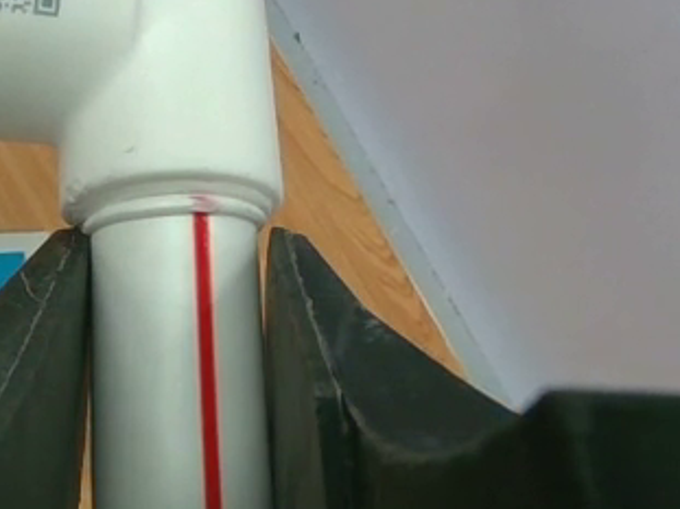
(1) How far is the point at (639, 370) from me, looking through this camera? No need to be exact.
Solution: Estimated at 0.61 m.
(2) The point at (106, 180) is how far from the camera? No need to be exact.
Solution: I'd estimate 0.13 m.
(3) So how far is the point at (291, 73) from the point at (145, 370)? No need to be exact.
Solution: It comes to 0.56 m.
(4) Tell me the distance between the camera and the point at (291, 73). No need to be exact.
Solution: That's 0.66 m.
